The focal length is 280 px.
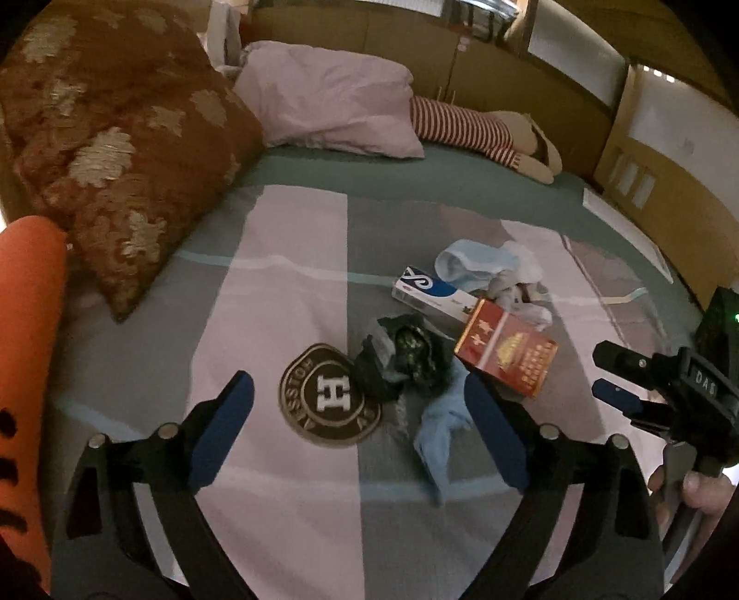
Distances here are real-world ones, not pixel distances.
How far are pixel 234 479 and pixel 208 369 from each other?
3.52 inches

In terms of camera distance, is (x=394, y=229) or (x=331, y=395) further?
(x=394, y=229)

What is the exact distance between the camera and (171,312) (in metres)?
0.22

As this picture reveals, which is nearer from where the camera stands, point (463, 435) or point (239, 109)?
point (463, 435)

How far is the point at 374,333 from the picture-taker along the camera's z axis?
0.623ft

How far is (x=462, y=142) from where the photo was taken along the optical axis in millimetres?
760

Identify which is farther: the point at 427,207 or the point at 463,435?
the point at 427,207

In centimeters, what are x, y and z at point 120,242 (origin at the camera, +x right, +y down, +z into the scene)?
(-22.2, -5.1, 19.2)

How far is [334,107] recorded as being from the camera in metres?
0.53

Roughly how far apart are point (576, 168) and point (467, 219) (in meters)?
1.37

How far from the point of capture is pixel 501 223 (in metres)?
0.45

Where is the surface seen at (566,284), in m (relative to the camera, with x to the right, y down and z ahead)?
(0.324, -0.020, 0.356)

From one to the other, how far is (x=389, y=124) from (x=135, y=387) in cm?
67.5

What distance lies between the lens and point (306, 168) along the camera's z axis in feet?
1.56

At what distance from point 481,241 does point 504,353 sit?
8.93 inches

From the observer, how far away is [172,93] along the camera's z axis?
22.6cm

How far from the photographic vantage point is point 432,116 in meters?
0.71
